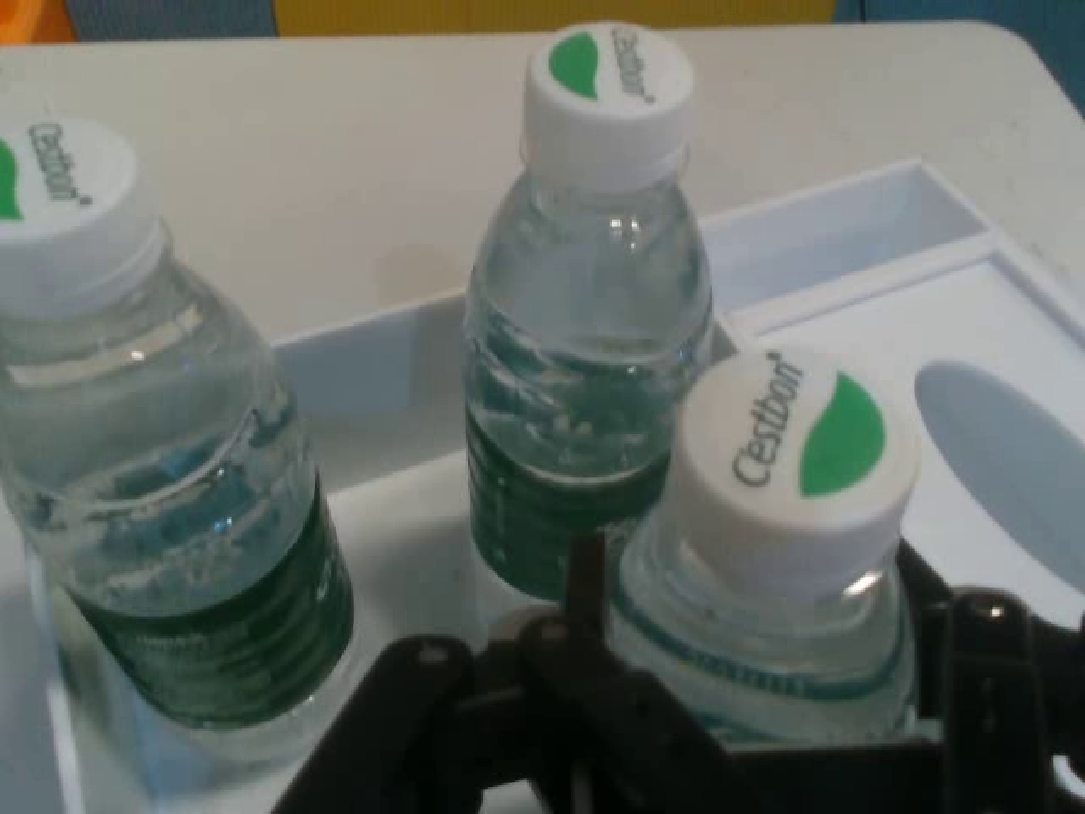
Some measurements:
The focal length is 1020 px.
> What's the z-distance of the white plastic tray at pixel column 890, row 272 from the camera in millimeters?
Roughly 315 mm
